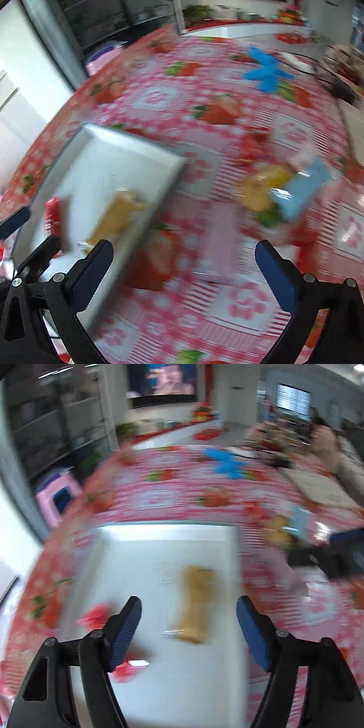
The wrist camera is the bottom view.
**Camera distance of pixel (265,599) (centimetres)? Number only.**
19.5

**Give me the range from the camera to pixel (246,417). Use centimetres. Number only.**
349.9

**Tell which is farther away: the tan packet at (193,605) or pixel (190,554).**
pixel (190,554)

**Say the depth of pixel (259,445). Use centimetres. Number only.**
116.5

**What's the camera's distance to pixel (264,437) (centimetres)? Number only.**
116.3

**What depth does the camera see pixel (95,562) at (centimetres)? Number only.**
24.5

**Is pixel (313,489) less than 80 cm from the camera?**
yes

